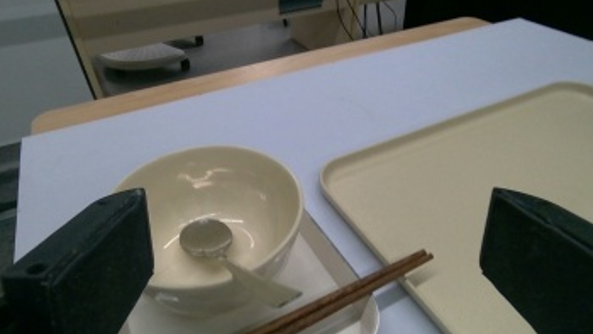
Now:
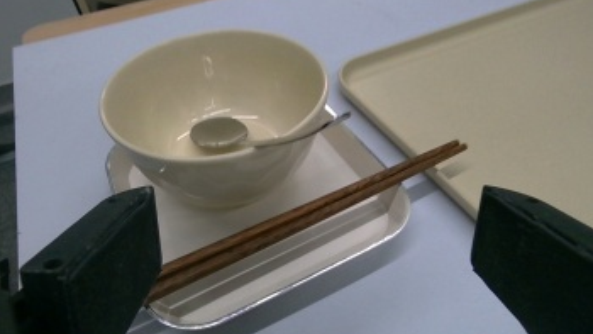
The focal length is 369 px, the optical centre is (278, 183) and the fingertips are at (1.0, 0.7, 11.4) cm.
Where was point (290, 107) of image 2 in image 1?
[271, 217]
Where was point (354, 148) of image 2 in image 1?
[331, 254]
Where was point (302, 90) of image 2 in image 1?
[281, 204]
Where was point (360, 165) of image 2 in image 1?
[335, 271]
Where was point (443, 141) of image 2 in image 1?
[411, 250]
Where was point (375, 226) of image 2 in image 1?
out of view
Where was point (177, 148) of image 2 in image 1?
[164, 256]
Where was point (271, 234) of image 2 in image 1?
out of view
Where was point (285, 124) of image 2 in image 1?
[266, 233]
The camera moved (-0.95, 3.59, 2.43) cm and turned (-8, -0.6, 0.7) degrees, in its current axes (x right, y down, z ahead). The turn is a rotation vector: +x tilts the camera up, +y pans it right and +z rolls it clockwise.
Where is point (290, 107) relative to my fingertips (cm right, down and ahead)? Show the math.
In image 1: (271, 217)
Lens distortion: small
Corrected for the turn = (271, 217) rotated by (8, 0.6, -0.7) degrees = (275, 165)
Shift in y = 165 - 107 = 58 px
Pixels from centre = 165 - 183 = -18 px
Depth = (focal length * move down - pixels from centre * move ahead) / shift = (369 * 3.59 - (-18) * 2.43) / 58 = (1324.71 - (-43.74)) / 58 = 1368.45 / 58 = 23.6 cm
Right of the camera = (x - centre x) * depth / focal length = (290 - 278) * 23.6 / 369 = 0.8 cm
Down from the camera = (y - centre y) * depth / focal length = (107 - 183) * 23.6 / 369 = -4.9 cm
From the fingertips = (right, down, depth) - fingertips = (0.8, -4.9, 23.6) - (1.0, 0.7, 11.4) = (-0.2, -5.6, 12.2) cm
Is that point where the fingertips would close? no
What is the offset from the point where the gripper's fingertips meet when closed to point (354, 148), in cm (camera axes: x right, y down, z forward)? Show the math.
In image 1: (331, 254)
Lens distortion: small
Corrected for the turn = (331, 254) rotated by (8, 0.6, -0.7) degrees = (335, 201)
Shift in y = 201 - 148 = 53 px
Pixels from centre = 201 - 183 = 18 px
Depth = (focal length * move down - pixels from centre * move ahead) / shift = (369 * 3.59 - 18 * 2.43) / 53 = (1324.71 - 43.74) / 53 = 1280.97 / 53 = 24.2 cm
Right of the camera = (x - centre x) * depth / focal length = (354 - 278) * 24.2 / 369 = 5.0 cm
Down from the camera = (y - centre y) * depth / focal length = (148 - 183) * 24.2 / 369 = -2.3 cm
From the fingertips = (right, down, depth) - fingertips = (5.0, -2.3, 24.2) - (1.0, 0.7, 11.4) = (4.0, -3.0, 12.8) cm
Is that point where the fingertips would close? no
